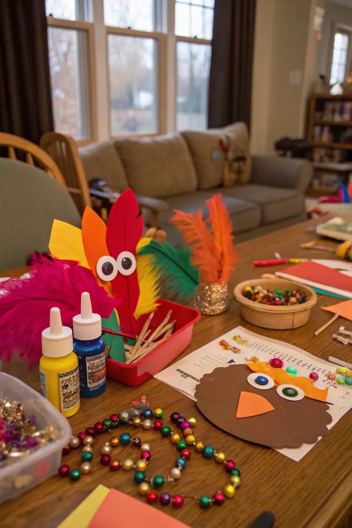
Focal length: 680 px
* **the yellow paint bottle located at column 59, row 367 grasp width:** 4.3 centimetres
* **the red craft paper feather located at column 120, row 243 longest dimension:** 19.2 centimetres
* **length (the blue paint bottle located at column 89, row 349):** 12.4 centimetres
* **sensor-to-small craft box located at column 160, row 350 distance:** 89.5 centimetres
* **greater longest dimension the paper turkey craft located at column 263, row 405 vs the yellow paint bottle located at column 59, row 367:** The paper turkey craft
